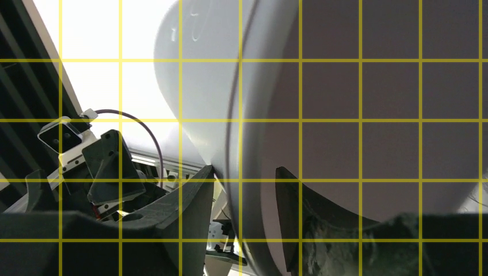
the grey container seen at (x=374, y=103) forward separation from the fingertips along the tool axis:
5.6 centimeters.
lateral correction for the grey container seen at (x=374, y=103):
Right.
